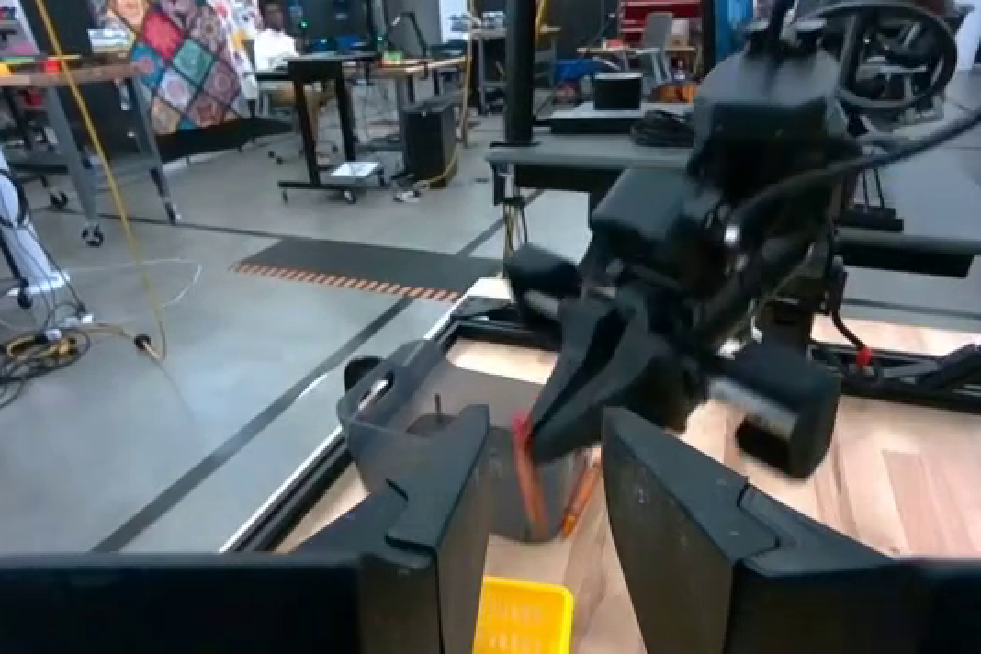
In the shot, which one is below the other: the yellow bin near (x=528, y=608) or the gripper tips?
In the shot, the yellow bin near (x=528, y=608) is below the gripper tips.
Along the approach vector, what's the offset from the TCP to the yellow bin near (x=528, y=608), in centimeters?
17.7 cm along the approach axis.
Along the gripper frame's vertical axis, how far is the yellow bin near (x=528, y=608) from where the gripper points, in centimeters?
It's 22.1 cm down in the gripper's frame.
